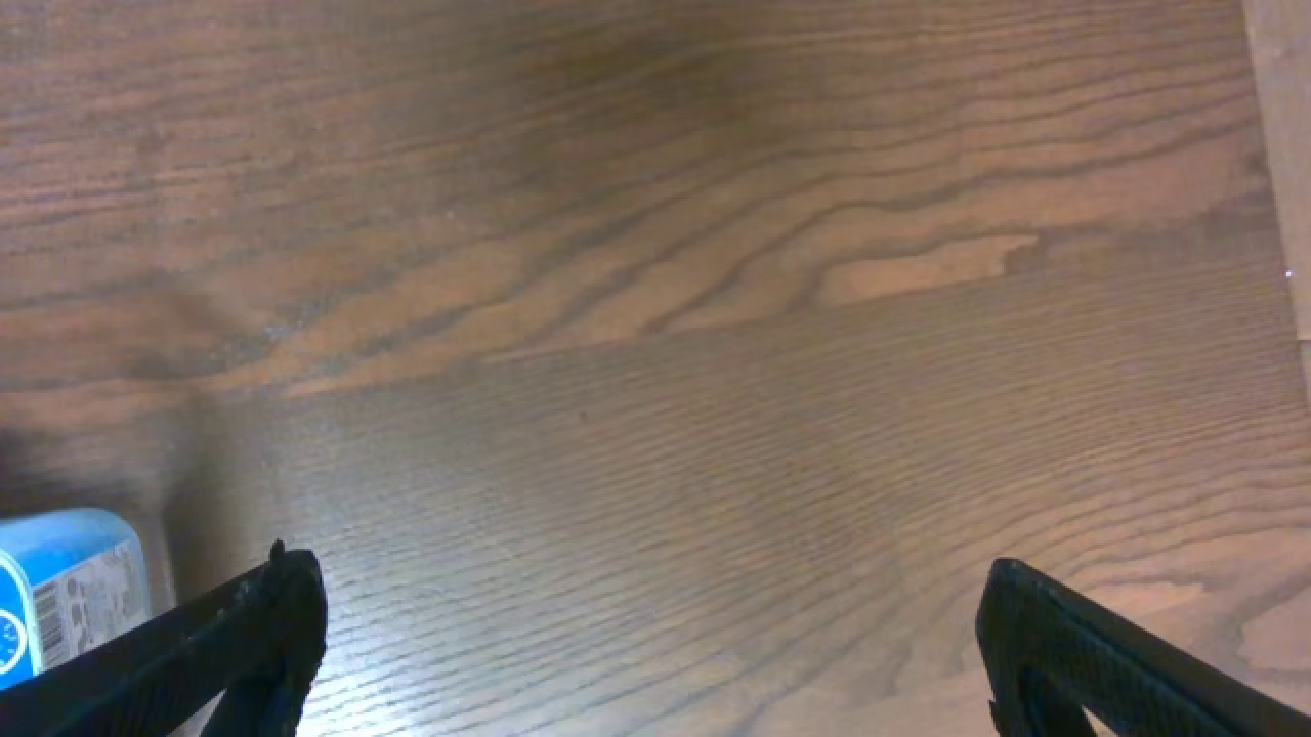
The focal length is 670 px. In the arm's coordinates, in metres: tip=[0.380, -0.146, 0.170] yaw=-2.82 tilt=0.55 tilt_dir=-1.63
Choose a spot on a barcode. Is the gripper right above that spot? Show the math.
Barcode: at (48, 592)
Going straight down, the gripper lands at: (551, 484)
Offset right in the picture ≈ -0.148 m
Offset up in the picture ≈ -0.024 m
Picture right, in the arm's axes = (cos(yaw), sin(yaw)) = (cos(-2.82), sin(-2.82)) = (-0.949, -0.316)
Picture up, in the arm's axes = (-sin(yaw), cos(yaw)) = (0.316, -0.949)
Move = offset right * picture right + offset up * picture up = -0.148 * (-0.949, -0.316) + (-0.024) * (0.316, -0.949) = (0.133, 0.070) m
Goal = tip + move = (0.380, -0.146) + (0.133, 0.070) = (0.513, -0.076) m
Distance to move = sqrt(0.133^2 + 0.070^2) = 0.150 m
Lined up (within 0.02 m)? 0.150 >= 0.02, so no
